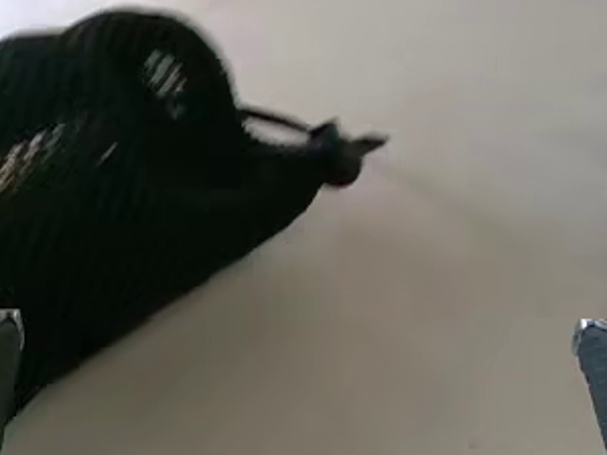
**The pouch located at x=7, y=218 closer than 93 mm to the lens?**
Nope

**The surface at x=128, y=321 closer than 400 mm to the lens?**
Yep

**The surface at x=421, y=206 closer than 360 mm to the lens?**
Yep

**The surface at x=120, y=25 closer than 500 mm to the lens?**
Yep

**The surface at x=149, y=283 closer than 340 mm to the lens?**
Yep

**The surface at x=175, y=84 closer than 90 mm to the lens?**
Nope

